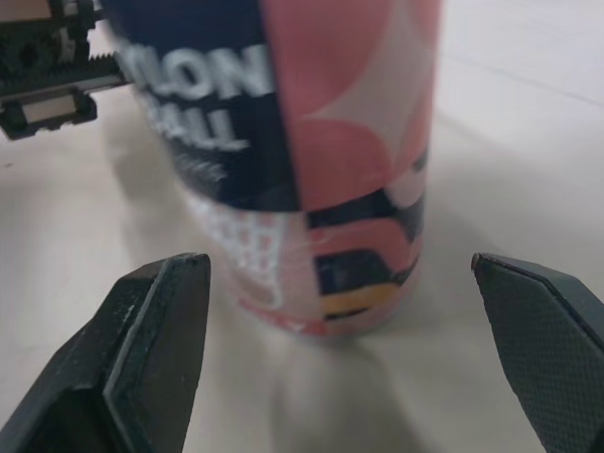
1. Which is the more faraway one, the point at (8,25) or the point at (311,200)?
The point at (8,25) is further away.
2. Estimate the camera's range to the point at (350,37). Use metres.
Its depth is about 0.064 m.
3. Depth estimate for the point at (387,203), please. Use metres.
Depth: 0.092 m.
